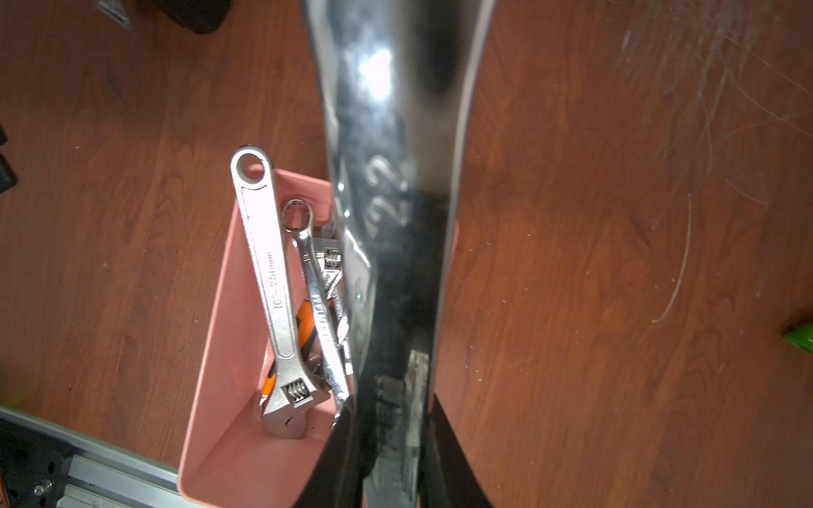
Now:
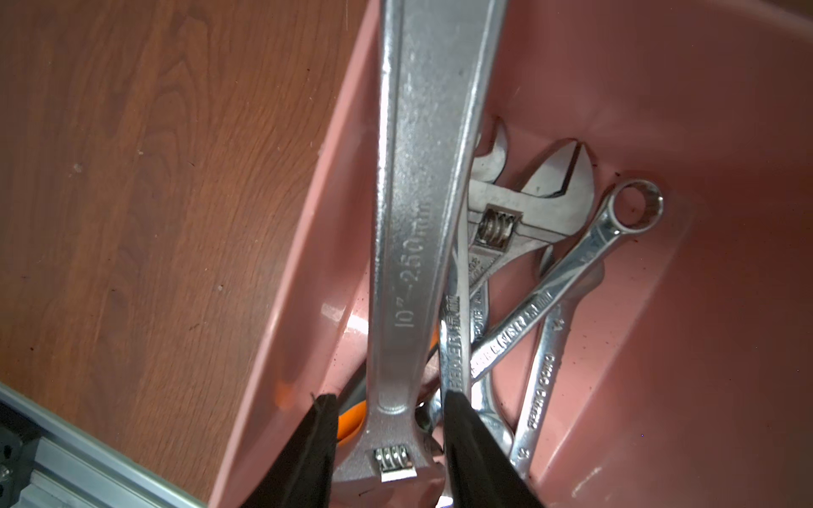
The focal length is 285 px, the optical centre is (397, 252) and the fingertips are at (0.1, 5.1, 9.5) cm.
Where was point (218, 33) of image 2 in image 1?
[187, 183]
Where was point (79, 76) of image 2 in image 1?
[108, 214]
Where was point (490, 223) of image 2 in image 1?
[329, 256]
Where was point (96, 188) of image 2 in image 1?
[117, 275]
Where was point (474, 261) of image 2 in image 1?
[327, 277]
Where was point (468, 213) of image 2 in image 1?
[316, 254]
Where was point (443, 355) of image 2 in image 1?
[318, 331]
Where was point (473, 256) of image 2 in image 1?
[326, 274]
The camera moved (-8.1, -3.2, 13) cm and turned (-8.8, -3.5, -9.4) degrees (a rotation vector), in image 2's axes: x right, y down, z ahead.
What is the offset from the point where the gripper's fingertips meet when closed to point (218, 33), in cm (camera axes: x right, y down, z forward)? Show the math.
In image 1: (187, 183)
Lens distortion: small
Without the rotation = (187, 183) rotated by (8.8, 3.5, 9.4) degrees = (219, 105)
Parallax in y = 105 - 33 = 72 px
Pixels from centre = 105 - 252 = -147 px
Depth = (focal length * move down - pixels from centre * move ahead) / parallax = (285 * (-3.2) - (-147) * 13) / 72 = (-912 - (-1911)) / 72 = 999 / 72 = 13.9 cm
Right of the camera: about -8.8 cm
Down from the camera: about -10.0 cm
Offset = (right, down, depth) - fingertips = (-8.8, -10.0, 13.9) - (0.1, 5.1, 9.5) = (-8.9, -15.1, 4.4) cm
Between the fingers? no
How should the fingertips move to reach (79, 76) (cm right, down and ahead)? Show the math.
In image 1: (108, 214)
Lens distortion: small
Without the rotation = (108, 214) rotated by (8.8, 3.5, 9.4) degrees = (143, 126)
Parallax in x = 143 - 79 = 64 px
Pixels from centre = 143 - 397 = -254 px
Depth = (focal length * move right - pixels from centre * move ahead) / parallax = (285 * (-8.1) - (-254) * 13) / 64 = (-2308.5 - (-3302)) / 64 = 993.5 / 64 = 15.5 cm
Right of the camera: about -17.4 cm
Down from the camera: about -8.9 cm
Offset = (right, down, depth) - fingertips = (-17.4, -8.9, 15.5) - (0.1, 5.1, 9.5) = (-17.5, -14.0, 6.0) cm
Between the fingers? no
